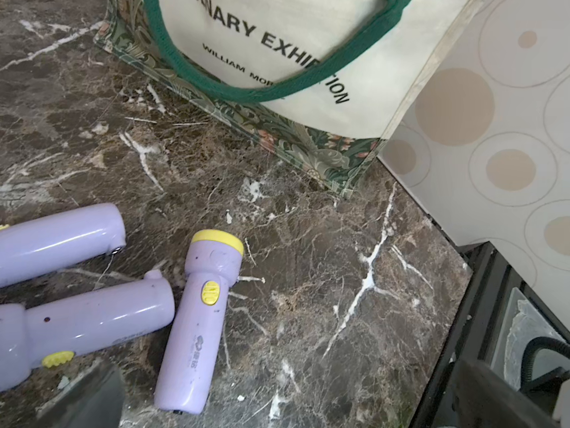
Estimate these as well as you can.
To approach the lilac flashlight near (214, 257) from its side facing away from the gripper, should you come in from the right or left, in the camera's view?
left
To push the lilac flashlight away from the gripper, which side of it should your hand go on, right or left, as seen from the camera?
right
